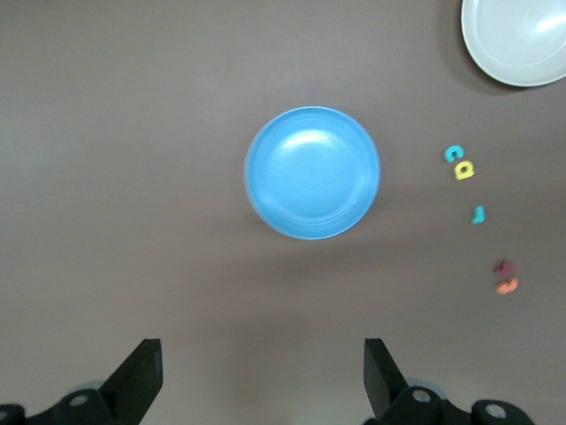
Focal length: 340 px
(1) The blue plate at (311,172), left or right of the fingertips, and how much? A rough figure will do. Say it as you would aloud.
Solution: five centimetres right
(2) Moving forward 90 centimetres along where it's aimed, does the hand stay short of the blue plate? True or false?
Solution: false
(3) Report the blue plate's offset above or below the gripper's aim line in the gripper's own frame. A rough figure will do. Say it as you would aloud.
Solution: ten centimetres up
